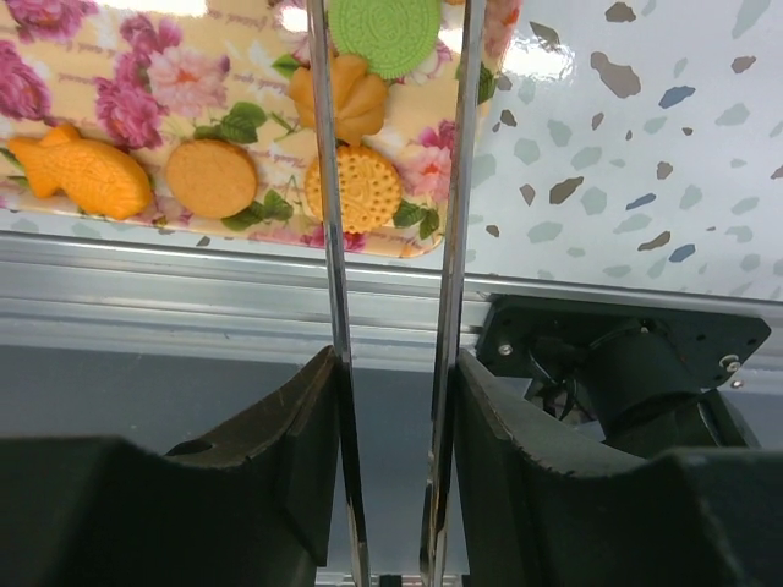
distance from fingertips to the fish-shaped cookie	7 inches
the tray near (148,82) forward distance from tips along the gripper's axis	5 inches
the tray sideways correction	4 inches to the left
